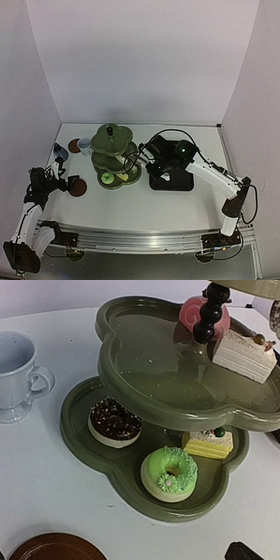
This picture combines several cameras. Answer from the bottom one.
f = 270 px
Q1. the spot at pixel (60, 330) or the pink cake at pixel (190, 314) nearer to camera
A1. The pink cake at pixel (190, 314) is closer.

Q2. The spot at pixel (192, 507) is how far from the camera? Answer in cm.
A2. It's about 29.7 centimetres away.

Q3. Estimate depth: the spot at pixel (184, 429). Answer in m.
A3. About 0.207 metres.

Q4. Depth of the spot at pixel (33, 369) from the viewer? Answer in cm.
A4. Approximately 27.8 centimetres.

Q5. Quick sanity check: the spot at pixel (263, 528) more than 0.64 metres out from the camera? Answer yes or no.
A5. no

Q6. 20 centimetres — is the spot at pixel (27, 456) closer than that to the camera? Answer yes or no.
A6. no

